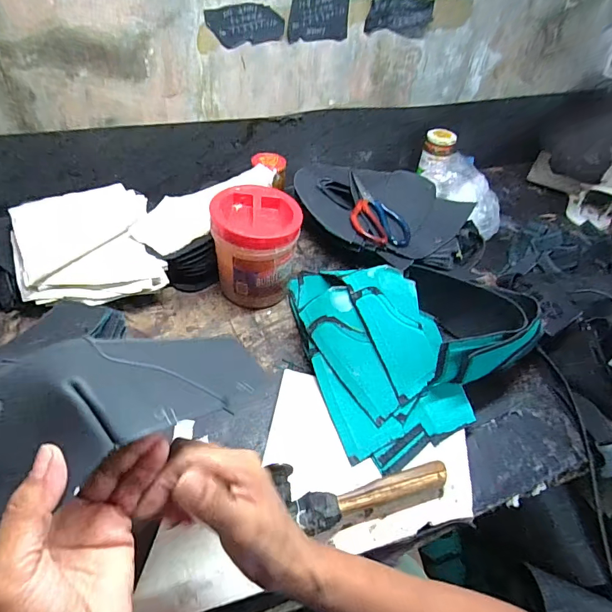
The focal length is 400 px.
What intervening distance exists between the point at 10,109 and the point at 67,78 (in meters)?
0.096

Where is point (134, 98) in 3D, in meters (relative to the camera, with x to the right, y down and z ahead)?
(-0.270, -0.327, 0.637)

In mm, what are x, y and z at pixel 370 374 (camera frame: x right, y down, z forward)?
(77, 81, 481)

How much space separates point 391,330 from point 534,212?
57.8 centimetres

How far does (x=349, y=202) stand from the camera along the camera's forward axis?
27.83 inches

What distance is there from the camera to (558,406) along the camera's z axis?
529 millimetres

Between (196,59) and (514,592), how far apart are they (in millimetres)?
1047

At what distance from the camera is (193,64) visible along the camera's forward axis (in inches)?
24.93

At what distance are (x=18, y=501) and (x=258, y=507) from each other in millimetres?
125

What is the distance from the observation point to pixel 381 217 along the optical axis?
0.684 m

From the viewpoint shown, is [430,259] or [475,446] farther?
[430,259]

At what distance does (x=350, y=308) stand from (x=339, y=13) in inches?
19.49

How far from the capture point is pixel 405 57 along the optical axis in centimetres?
74.2

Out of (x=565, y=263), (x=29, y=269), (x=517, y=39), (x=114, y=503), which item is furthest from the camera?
(x=517, y=39)

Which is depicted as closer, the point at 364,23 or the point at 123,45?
the point at 123,45

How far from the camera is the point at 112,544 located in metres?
0.234

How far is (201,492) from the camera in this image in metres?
0.220

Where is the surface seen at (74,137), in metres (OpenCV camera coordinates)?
(-0.367, -0.267, 0.640)

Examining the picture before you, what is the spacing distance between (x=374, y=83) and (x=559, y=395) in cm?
61.8

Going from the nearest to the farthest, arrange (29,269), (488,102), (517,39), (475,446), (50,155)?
(475,446)
(29,269)
(50,155)
(517,39)
(488,102)

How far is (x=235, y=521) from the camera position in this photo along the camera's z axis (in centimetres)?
23.3

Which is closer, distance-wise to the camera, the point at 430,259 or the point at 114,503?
the point at 114,503

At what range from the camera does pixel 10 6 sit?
1.683 feet
